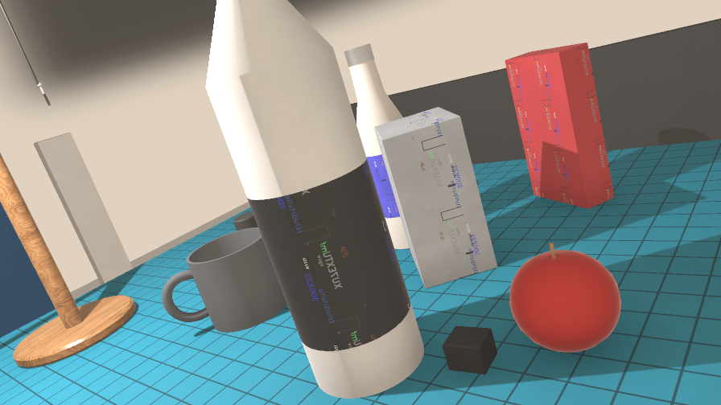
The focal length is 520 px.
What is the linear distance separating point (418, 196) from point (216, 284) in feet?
0.71

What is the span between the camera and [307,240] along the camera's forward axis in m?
0.33

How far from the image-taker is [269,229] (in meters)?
0.34

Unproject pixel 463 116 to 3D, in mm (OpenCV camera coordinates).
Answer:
(206, -172, 1028)

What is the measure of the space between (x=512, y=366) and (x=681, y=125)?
64.2 centimetres

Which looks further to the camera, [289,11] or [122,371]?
[122,371]

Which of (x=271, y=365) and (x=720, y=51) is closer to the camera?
(x=271, y=365)

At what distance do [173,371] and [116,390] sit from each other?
55mm

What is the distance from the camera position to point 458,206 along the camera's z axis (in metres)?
0.47

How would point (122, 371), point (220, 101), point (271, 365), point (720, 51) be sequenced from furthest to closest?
point (720, 51), point (122, 371), point (271, 365), point (220, 101)

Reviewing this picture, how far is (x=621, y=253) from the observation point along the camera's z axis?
445 millimetres

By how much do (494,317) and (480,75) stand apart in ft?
2.17

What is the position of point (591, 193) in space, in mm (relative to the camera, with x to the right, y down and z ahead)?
(245, -10, 549)

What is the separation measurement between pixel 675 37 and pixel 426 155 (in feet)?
1.78

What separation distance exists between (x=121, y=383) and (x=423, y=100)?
78.2 cm

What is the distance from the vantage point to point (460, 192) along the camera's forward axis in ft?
1.53

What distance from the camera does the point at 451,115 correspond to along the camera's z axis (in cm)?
46.2

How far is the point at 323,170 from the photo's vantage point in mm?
323

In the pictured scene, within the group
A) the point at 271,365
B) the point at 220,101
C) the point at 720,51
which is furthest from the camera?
the point at 720,51

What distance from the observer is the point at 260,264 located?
0.52 meters

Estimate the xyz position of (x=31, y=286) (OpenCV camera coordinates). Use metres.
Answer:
(-1.144, 0.293, 1.800)

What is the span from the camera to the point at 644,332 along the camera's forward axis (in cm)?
34.1
